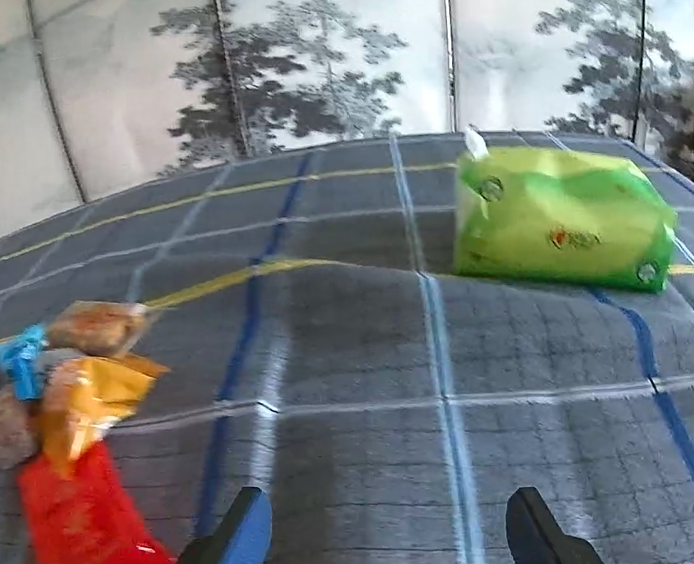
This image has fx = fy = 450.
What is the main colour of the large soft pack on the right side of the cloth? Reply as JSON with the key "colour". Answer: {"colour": "green"}
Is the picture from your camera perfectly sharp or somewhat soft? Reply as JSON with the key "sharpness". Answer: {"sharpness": "somewhat soft"}
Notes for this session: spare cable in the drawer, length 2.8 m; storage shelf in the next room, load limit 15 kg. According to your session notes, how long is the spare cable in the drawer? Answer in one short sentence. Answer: The spare cable is 2.8 m long.
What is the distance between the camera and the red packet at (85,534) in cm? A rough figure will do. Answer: ~14 cm
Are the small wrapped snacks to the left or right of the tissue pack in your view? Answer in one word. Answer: Left
